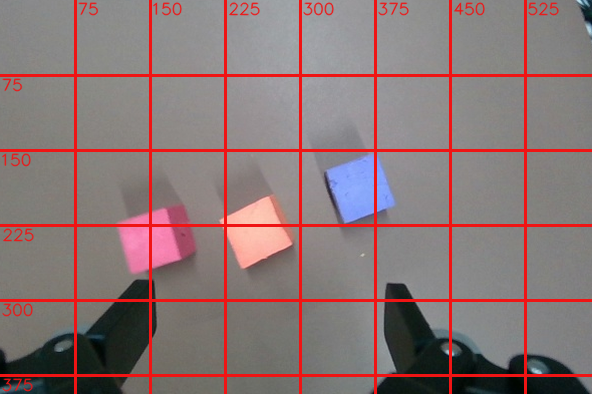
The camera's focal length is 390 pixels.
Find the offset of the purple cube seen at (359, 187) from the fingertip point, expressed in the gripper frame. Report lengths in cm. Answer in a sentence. Measured from the fingertips in the gripper frame, the purple cube seen at (359, 187) lies 8.0 centimeters right, 0.6 centimeters up and 26.4 centimeters forward.
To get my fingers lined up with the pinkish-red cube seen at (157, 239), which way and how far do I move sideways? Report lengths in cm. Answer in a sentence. The TCP must translate sideways to align with the pinkish-red cube seen at (157, 239), by 14.3 centimeters left.
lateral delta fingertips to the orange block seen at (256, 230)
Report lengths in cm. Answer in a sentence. With respect to the gripper tips, the lateral displacement of the orange block seen at (256, 230) is 3.3 centimeters left.
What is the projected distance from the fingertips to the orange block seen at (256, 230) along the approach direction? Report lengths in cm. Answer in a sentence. The approach-axis offset between the TCP and the orange block seen at (256, 230) is 26.1 centimeters.
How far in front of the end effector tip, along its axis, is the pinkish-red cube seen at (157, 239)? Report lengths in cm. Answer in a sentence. Only counting the approach direction, the pinkish-red cube seen at (157, 239) is forward of the fingertip plane by 26.3 centimeters.
